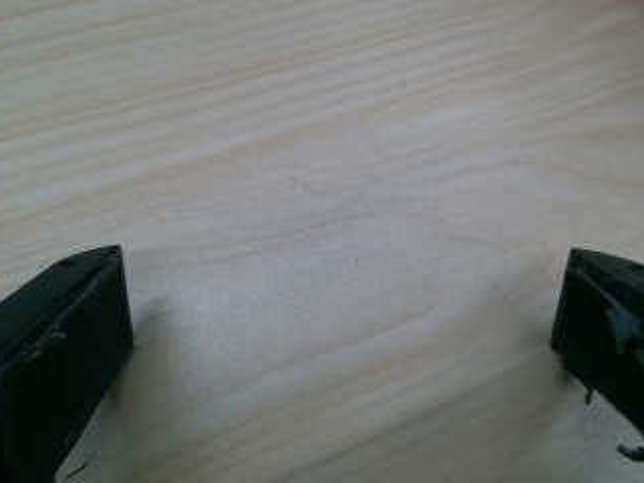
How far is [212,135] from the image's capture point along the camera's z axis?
138 mm

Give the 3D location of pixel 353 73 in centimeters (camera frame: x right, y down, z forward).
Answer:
(1.1, -6.0, 15.5)

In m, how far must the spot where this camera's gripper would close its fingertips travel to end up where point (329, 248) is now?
0.015

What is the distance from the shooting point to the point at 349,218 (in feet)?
0.432

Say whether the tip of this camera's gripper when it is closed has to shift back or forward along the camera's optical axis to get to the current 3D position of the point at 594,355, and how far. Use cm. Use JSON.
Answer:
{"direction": "back", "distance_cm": 2.6}

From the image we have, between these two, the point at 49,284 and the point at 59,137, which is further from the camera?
the point at 59,137

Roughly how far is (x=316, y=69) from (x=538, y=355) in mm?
115

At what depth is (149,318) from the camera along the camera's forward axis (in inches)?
4.53

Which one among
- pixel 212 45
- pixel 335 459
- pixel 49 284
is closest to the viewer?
pixel 49 284

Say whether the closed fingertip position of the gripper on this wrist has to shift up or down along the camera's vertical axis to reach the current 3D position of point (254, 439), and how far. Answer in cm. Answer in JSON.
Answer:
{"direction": "down", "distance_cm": 4.2}

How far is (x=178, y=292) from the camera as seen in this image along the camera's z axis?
0.118m

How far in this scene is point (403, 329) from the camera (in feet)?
0.392

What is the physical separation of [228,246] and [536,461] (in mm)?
98

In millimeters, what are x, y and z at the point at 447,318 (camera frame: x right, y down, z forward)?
(34, 21, 122)

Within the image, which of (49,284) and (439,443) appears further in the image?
(439,443)

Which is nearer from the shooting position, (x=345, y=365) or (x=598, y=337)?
(x=598, y=337)

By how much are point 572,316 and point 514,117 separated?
0.279 feet

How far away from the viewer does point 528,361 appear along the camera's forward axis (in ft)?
0.391

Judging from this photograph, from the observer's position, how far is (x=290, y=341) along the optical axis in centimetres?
11.5

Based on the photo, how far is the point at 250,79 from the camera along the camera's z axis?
14.9 cm

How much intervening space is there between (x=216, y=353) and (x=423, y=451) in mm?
57

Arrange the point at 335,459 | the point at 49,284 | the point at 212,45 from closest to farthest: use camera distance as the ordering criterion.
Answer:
the point at 49,284, the point at 335,459, the point at 212,45

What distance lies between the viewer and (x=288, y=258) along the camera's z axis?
126mm

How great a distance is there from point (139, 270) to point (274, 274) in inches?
1.51

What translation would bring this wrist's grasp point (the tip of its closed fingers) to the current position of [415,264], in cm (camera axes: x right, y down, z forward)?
(2.2, 0.0, 1.5)

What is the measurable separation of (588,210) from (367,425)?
0.315ft

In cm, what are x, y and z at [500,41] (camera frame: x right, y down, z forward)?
(6.7, -7.6, 16.8)
